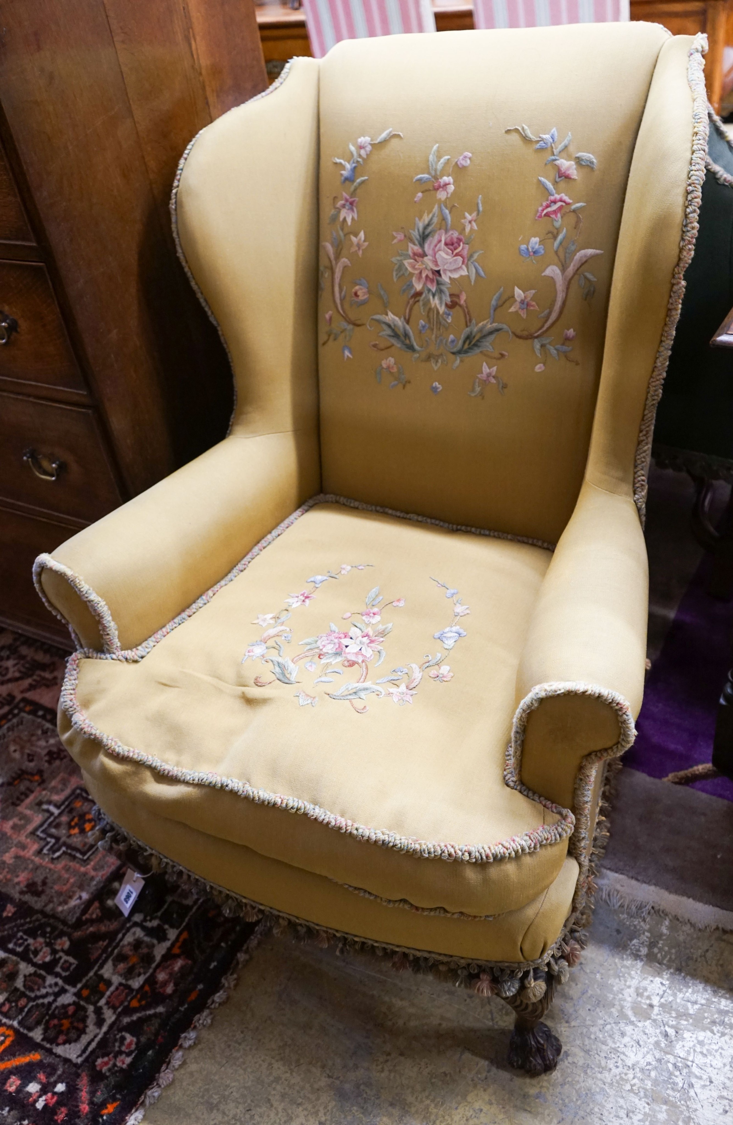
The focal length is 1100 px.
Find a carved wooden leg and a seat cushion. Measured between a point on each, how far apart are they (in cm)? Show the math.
Carved wooden leg: pixel (533, 1032), depth ≈ 134.5 cm
Seat cushion: pixel (340, 715), depth ≈ 130.2 cm
Offset across the image ≈ 45.7 cm
Depth offset = 134.5 - 130.2 = 4.3 cm
Straight-line distance = sqrt(offset across the image^2 + depth offset^2) = sqrt(45.7^2 + 4.3^2) = 45.9 cm
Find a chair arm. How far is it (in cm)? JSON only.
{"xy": [582, 648], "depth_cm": 117.1}
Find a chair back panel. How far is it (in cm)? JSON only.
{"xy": [471, 266], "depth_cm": 149.6}
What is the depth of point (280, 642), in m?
1.419
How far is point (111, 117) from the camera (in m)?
1.490
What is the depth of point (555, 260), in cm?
144.3
